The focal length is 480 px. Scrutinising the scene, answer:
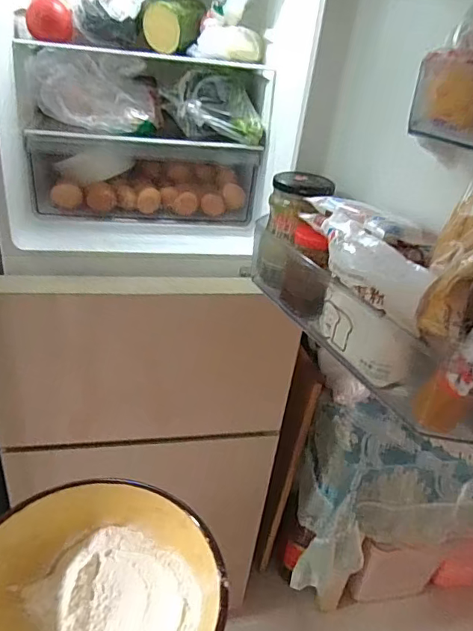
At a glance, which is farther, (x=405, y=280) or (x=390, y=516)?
(x=390, y=516)

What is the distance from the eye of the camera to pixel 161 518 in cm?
39.5

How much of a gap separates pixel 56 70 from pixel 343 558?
114.0cm

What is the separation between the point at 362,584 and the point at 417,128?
4.369ft

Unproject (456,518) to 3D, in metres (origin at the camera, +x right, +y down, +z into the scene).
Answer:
(0.509, 0.470, 1.121)

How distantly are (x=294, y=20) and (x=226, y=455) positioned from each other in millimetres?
900

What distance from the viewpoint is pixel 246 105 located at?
905mm

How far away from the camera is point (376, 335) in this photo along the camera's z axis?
50.2 cm

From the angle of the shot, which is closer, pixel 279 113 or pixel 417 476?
pixel 279 113

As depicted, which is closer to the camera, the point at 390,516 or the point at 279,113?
the point at 279,113

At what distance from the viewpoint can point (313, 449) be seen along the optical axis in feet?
3.848

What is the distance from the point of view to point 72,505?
38.6cm

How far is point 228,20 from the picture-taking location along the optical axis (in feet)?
2.859

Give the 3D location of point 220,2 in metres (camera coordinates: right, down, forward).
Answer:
(-0.029, -0.535, 0.841)

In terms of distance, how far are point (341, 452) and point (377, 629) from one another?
2.152ft

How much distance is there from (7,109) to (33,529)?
62.2 cm

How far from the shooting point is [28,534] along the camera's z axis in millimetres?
365

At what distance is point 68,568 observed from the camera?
0.366m

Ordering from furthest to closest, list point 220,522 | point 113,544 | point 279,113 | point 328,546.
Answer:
point 220,522 → point 328,546 → point 279,113 → point 113,544

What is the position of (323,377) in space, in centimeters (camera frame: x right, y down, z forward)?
(20.4, 14.6, 114.1)

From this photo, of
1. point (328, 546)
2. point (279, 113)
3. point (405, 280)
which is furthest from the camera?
point (328, 546)

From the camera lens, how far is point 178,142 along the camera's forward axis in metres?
0.886

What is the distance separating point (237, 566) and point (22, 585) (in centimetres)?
94.7
